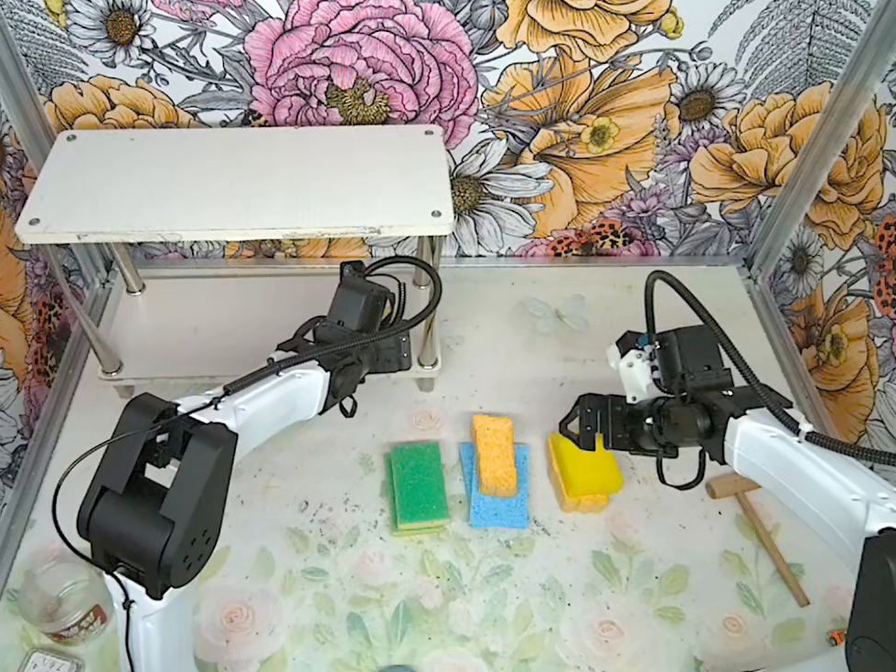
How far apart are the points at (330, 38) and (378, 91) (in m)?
0.106
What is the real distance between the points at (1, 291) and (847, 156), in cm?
126.8
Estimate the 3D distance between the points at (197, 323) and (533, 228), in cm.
60.1
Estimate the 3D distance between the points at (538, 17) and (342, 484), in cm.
69.9
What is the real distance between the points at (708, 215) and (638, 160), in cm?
19.4
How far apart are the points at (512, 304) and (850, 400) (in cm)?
53.0
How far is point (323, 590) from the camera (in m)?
0.872
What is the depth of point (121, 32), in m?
0.965
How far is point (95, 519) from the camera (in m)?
0.524
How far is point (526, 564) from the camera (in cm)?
89.6
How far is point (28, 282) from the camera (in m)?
1.055
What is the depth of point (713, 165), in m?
1.141
